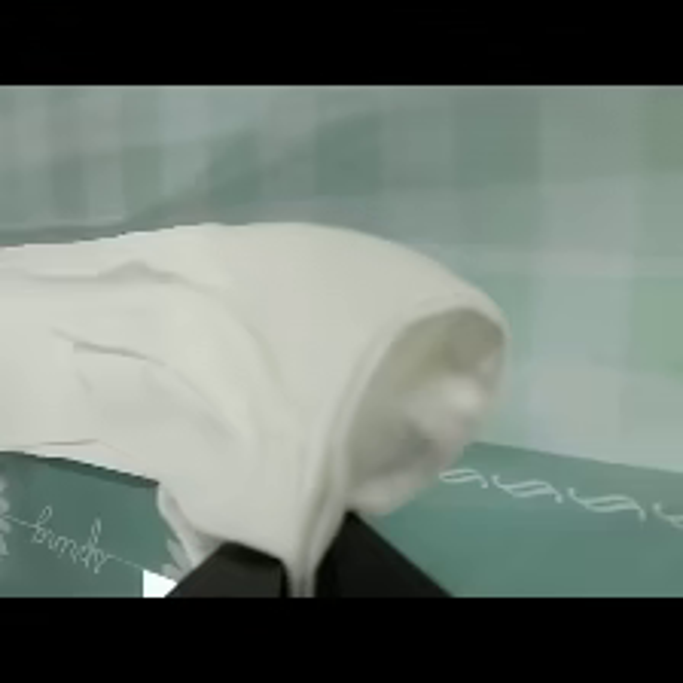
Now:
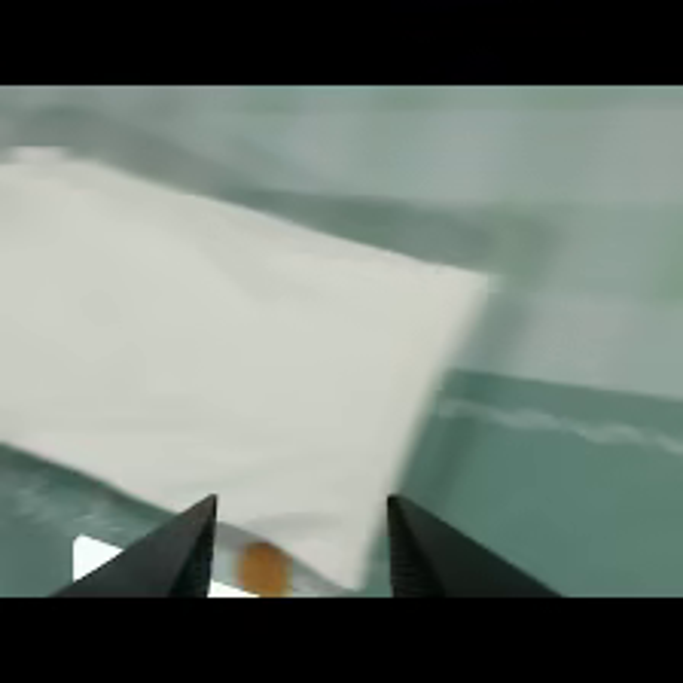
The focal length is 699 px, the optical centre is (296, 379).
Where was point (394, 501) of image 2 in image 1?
on the gripper
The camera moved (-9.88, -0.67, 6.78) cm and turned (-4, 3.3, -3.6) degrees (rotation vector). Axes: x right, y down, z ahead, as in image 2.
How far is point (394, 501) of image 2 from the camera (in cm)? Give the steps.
Same point in image 1: it moves with the camera, so can't triangulate
Estimated depth ~ 19.0 cm
